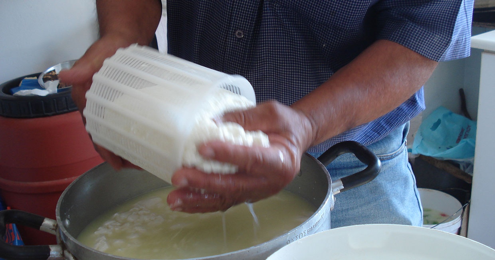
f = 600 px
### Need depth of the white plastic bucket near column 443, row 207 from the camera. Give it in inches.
Approx. 52.5 inches.

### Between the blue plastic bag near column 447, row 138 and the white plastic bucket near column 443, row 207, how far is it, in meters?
Approx. 0.205 meters.

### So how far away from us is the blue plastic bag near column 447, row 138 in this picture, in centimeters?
Approx. 146.0 centimeters.

